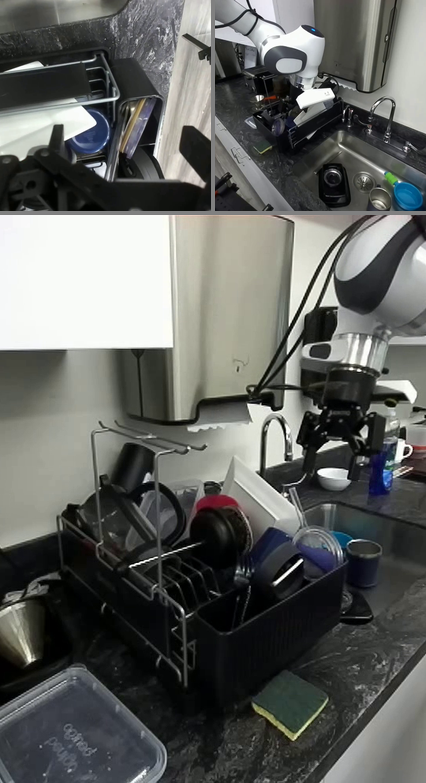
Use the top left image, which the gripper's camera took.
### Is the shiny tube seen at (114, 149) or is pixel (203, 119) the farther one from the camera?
It's pixel (203, 119).

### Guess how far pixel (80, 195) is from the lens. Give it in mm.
It's 84 mm away.

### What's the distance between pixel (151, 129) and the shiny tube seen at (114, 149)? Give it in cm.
Looks like 10 cm.

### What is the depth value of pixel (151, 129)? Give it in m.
Somewhere near 0.34 m.

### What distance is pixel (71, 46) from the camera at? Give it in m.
Roughly 0.38 m from the viewpoint.

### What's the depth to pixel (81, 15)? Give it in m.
Approximately 0.39 m.

